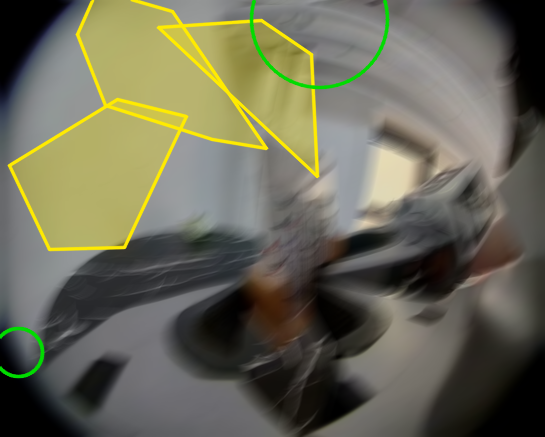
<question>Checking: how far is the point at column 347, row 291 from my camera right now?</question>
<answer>64 mm.</answer>
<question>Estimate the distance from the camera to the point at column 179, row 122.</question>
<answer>434 mm.</answer>
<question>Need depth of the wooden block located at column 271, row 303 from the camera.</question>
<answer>62 mm.</answer>
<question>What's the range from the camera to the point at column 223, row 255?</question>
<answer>415 mm.</answer>
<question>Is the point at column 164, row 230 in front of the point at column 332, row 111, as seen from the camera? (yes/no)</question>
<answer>Yes.</answer>
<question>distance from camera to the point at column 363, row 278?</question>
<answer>84 mm.</answer>
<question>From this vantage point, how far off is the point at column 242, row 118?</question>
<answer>798 mm.</answer>
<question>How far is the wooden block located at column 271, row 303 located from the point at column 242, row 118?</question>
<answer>1103 mm.</answer>
